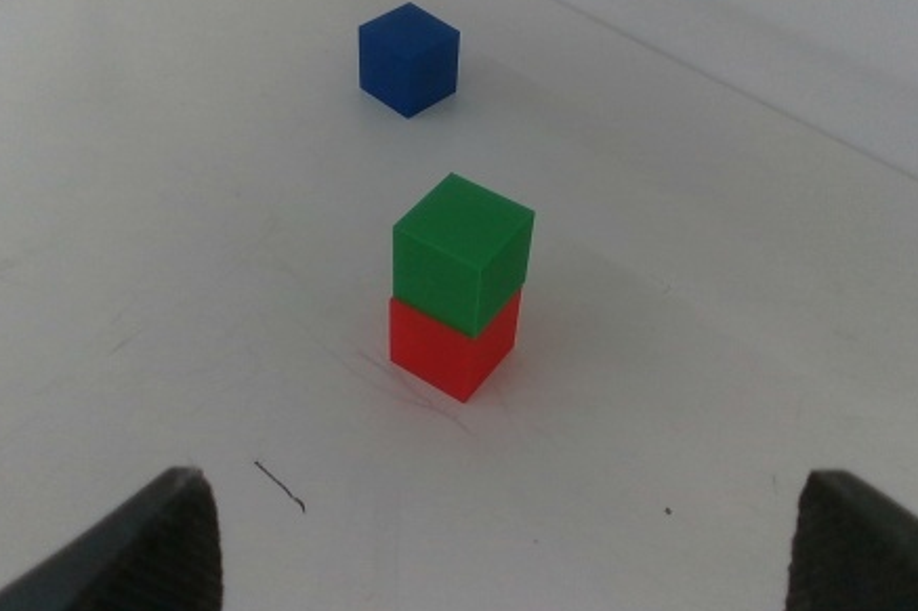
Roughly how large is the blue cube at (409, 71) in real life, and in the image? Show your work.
Actual size ≈ 8.4 cm
Edges: (409, 3), (409, 116)
Size in pixels = 116 - 3 = 113 px
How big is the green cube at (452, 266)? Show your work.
Actual size ≈ 7.0 cm
Edges: (428, 315), (490, 191)
Size in pixels = √((490 - 428)² + (315 - 191)²) = 139 px
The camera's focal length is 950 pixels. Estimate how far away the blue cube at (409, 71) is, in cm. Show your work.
Distance from the camera = focal length · actual size / size in pixels = 950 · 8.4 / 113 = 70.6 cm
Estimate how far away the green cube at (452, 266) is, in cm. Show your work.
Distance from the camera = focal length · actual size / size in pixels = 950 · 7.0 / 139 = 47.8 cm
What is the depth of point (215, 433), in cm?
49.8
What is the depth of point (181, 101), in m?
0.689
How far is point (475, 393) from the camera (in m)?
0.527
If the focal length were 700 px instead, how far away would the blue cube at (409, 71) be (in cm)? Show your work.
Distance from the camera = focal length · actual size / size in pixels = 700 · 8.4 / 113 = 52.0 cm
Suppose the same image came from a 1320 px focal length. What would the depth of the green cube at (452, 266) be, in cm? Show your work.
Distance from the camera = focal length · actual size / size in pixels = 1320 · 7.0 / 139 = 66.5 cm
